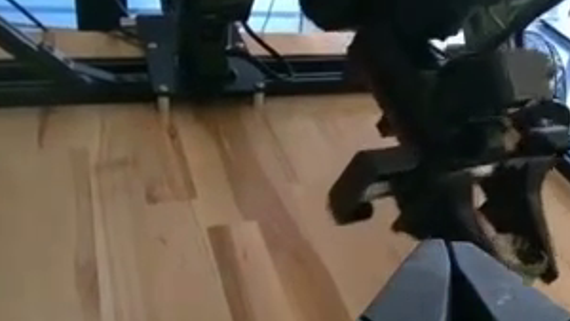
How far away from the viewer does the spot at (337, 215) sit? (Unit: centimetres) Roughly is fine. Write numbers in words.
thirty-five centimetres
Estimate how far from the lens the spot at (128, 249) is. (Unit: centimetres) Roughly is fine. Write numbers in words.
fifty-two centimetres
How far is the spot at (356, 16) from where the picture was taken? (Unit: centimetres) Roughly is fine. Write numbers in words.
forty-two centimetres
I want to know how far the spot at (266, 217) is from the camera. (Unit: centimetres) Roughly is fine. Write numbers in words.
fifty-seven centimetres
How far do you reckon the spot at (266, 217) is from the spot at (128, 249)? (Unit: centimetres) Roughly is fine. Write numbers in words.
twelve centimetres
